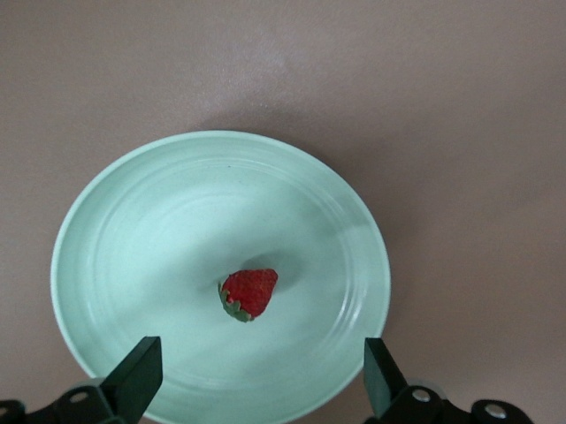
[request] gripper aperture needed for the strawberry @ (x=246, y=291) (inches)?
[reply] Around 1.5 in.
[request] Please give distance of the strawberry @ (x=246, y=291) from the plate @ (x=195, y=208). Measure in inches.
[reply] Around 2.3 in.
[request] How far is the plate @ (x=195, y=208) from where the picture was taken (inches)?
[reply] Around 8.2 in.
